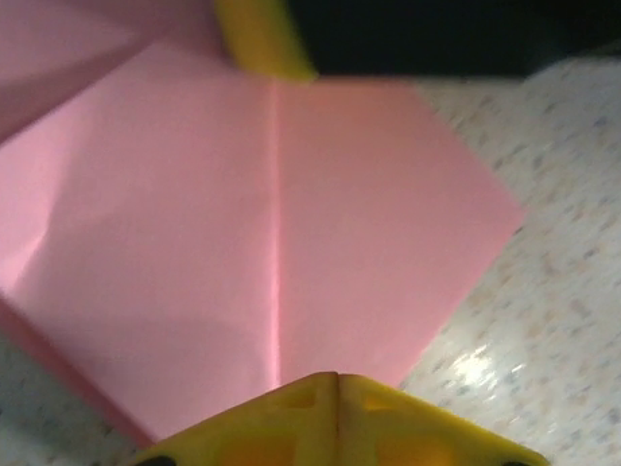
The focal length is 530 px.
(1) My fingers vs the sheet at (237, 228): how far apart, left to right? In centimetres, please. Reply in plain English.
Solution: Just about 2.2 cm left.
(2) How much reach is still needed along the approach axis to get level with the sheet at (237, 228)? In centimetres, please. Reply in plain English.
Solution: 3.1 cm forward.
